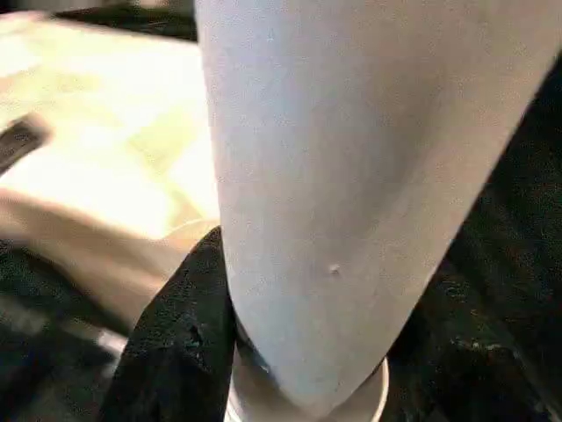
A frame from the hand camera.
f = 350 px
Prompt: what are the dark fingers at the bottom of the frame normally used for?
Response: gripping and holding objects

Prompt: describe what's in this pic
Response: A large smooth white tapered object fills the middle of the frame between dark gripper fingers, with a blurry pale surface behind it on the left.

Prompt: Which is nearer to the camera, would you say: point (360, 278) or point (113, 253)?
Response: Point (360, 278).

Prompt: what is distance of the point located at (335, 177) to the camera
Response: 50 millimetres.

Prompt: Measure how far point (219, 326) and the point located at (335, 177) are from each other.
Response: 42 millimetres.

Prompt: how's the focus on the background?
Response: The background is blurry, with the pale area on the left looking bright and washed out.

